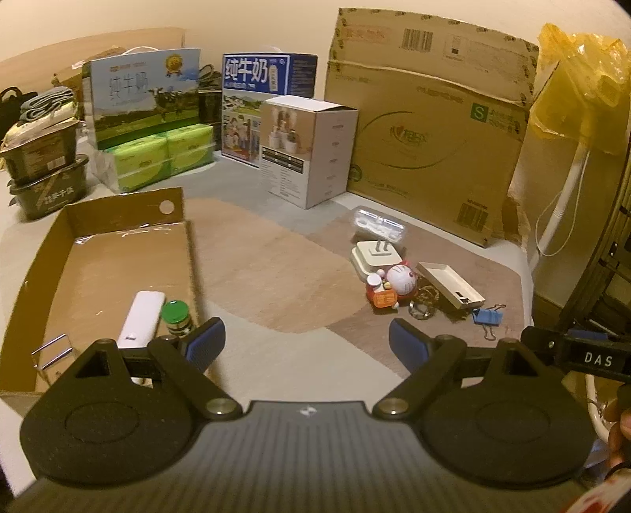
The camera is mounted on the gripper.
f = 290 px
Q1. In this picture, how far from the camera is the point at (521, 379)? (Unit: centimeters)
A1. 6cm.

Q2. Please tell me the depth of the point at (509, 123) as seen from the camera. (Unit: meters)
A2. 0.36m.

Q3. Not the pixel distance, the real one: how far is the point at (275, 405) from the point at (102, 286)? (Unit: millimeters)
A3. 363mm.

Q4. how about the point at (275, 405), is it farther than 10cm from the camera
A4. No.

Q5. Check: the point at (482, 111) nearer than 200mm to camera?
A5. No.

